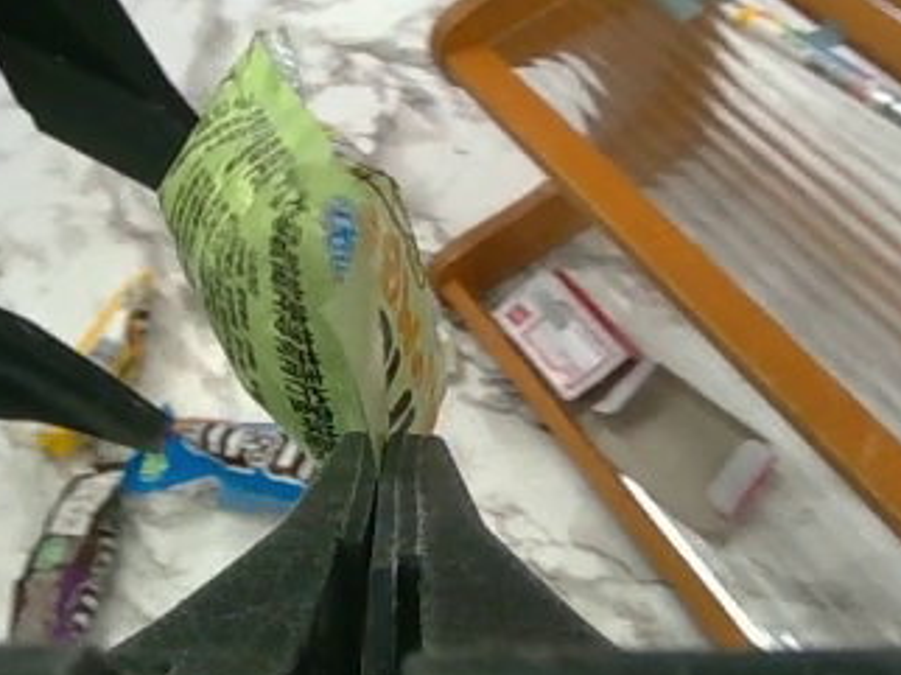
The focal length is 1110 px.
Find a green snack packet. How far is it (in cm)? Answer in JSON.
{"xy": [300, 256], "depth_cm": 13.6}
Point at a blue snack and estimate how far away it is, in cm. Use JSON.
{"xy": [256, 471], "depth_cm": 52.0}
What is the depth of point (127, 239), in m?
0.68
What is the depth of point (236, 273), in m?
0.14
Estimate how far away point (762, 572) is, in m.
0.47
